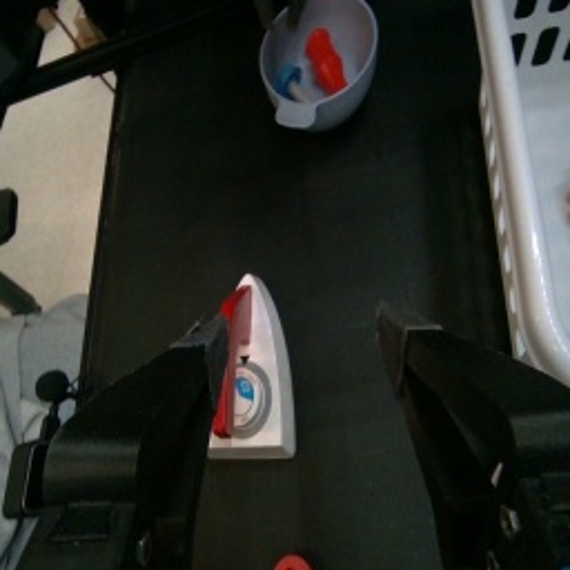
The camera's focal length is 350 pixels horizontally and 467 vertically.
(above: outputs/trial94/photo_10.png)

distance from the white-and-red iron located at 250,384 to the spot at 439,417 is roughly 16.7 cm
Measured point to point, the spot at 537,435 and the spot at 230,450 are 22.7 cm apart.
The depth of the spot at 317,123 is 34.9 cm.
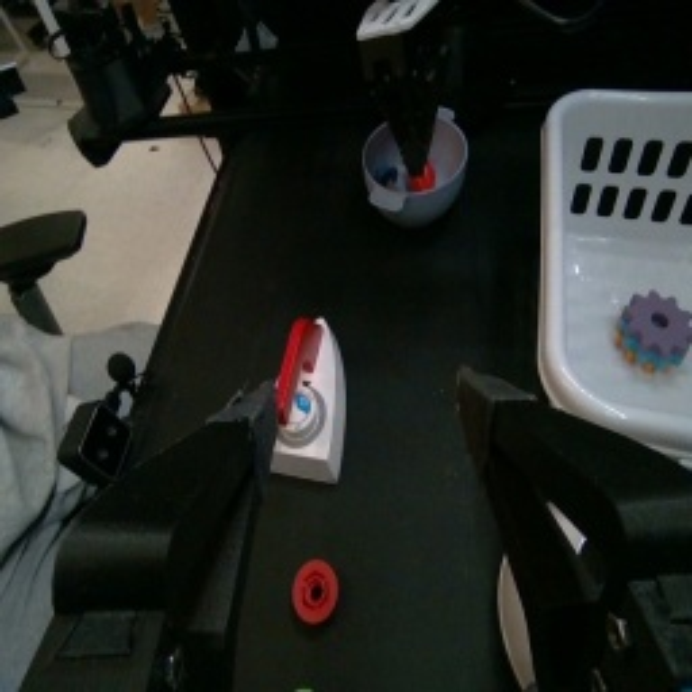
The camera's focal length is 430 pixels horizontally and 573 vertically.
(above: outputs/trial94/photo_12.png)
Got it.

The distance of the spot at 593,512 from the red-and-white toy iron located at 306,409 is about 27.9 cm.
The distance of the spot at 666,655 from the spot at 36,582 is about 49.1 cm.
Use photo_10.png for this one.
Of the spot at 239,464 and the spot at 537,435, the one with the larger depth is the spot at 239,464.
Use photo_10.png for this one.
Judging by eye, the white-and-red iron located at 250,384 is 26.1 cm from the camera.
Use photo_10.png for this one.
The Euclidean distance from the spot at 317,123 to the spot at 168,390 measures 30.3 cm.
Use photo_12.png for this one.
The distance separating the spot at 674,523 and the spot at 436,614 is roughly 25.6 cm.
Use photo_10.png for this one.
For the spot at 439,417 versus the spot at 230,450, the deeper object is the spot at 230,450.
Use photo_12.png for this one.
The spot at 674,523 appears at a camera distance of 7.2 cm.
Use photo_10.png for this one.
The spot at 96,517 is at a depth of 6.8 cm.
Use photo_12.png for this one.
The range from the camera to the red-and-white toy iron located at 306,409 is 34.6 cm.
